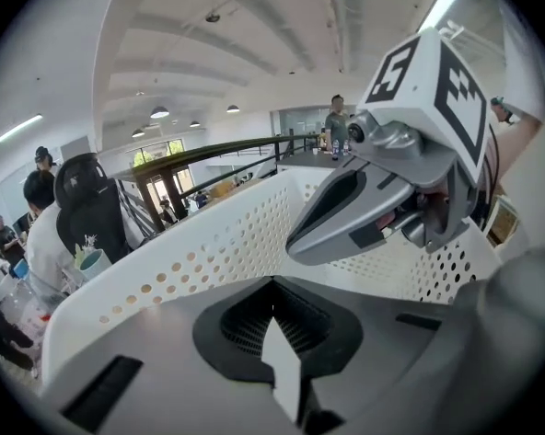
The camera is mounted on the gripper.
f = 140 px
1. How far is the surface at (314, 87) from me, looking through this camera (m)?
3.863
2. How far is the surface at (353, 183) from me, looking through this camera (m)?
0.112
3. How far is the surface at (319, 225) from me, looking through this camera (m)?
0.101
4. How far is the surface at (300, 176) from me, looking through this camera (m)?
0.249
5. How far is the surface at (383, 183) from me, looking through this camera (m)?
0.072
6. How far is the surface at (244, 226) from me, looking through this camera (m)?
0.185
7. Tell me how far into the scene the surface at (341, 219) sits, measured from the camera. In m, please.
0.087
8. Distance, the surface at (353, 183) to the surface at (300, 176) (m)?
0.146
